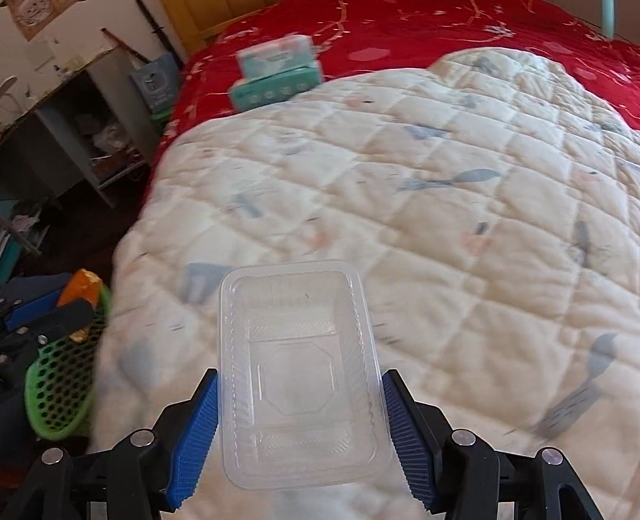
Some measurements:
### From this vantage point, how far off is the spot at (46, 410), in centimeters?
35.6 cm from the camera.

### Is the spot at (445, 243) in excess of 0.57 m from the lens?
No

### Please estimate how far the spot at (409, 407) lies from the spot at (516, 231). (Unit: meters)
0.200 m

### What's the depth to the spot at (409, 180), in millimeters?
I'd estimate 287 mm.

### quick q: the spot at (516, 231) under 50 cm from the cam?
Yes

